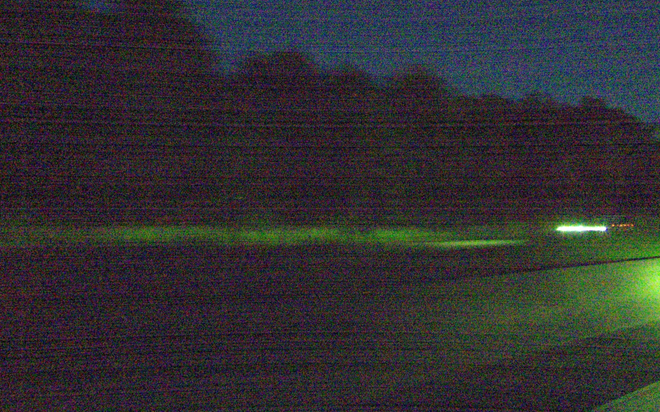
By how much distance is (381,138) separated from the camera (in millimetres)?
26688

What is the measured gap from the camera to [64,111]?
22311 mm

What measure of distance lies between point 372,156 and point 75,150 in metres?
18.0

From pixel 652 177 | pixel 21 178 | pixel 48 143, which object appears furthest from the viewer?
pixel 652 177

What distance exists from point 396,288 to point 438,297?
518mm

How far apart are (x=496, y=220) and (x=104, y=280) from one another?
120ft

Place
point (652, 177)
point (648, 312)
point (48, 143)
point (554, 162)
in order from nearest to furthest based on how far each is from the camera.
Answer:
point (648, 312) < point (48, 143) < point (554, 162) < point (652, 177)

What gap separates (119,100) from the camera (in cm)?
2249

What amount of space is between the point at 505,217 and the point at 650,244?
32.5m

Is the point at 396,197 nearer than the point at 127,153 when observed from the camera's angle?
No

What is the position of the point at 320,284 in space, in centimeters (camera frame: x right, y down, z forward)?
(-7, 63, 331)

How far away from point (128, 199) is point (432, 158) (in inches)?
886

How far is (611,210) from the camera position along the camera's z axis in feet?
131

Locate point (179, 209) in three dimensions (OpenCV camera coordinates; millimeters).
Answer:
(-9012, 208, 24491)

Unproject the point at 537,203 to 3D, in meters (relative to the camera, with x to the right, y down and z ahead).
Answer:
(20.69, -0.24, 38.30)

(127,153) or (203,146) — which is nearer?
(127,153)

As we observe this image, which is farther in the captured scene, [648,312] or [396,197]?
[396,197]

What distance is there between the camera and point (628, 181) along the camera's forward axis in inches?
1799

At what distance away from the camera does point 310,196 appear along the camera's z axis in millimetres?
27944

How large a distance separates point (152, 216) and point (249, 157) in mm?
6406

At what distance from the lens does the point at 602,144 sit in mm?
40376

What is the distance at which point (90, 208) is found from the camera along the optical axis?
22649 mm

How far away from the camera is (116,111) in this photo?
22419 mm
